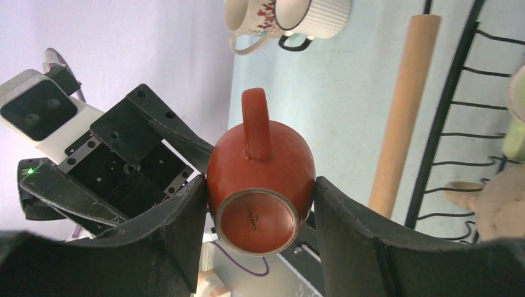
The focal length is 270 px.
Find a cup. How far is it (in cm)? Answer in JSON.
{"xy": [311, 18], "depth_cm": 40.0}
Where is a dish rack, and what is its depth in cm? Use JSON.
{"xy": [473, 32], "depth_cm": 19.1}
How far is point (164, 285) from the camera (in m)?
0.072
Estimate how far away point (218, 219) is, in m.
0.121
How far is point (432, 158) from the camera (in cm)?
21.8
